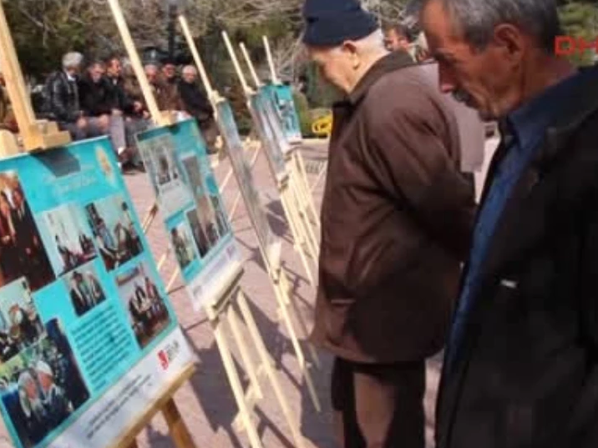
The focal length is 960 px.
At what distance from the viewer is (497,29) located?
5.41 feet

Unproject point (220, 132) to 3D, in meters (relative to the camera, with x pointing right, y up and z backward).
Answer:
(-0.41, 0.48, -4.97)

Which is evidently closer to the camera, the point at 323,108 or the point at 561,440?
the point at 561,440

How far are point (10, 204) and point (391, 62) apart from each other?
52.3 inches

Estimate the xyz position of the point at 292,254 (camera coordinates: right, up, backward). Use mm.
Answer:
(-60, -282, -8989)

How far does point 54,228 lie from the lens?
240cm

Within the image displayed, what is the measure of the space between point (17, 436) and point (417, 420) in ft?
4.91

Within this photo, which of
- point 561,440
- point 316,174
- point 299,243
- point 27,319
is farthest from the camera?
point 316,174

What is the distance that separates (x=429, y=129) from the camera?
9.33 feet

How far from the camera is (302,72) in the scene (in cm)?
2649

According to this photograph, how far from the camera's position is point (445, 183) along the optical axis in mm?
2831

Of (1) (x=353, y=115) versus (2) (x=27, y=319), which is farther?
(1) (x=353, y=115)

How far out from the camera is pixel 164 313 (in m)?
2.93

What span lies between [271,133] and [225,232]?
235cm

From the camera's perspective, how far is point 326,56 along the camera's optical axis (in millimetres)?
3157

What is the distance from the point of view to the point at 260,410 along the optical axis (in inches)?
191

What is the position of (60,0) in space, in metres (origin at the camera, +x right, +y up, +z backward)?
(-4.24, 3.98, -16.85)

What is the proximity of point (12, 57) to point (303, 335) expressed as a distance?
12.2 feet

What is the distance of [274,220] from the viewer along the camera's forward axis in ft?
35.0

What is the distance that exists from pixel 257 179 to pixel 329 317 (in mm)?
10779

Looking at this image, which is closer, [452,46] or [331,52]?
[452,46]

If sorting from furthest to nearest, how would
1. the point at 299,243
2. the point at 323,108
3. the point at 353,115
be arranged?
the point at 323,108 > the point at 299,243 > the point at 353,115

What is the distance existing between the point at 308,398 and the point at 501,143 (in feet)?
11.4
